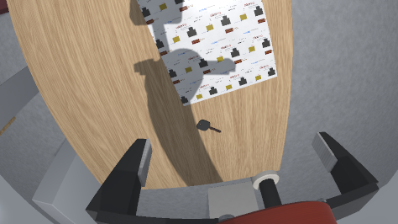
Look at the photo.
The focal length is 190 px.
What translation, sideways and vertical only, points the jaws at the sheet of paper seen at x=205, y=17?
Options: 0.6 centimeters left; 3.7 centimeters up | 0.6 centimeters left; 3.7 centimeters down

0.6 centimeters left; 3.7 centimeters up

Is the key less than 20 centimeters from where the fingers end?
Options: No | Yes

No

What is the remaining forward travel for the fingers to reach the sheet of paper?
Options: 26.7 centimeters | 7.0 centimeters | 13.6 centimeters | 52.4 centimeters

26.7 centimeters

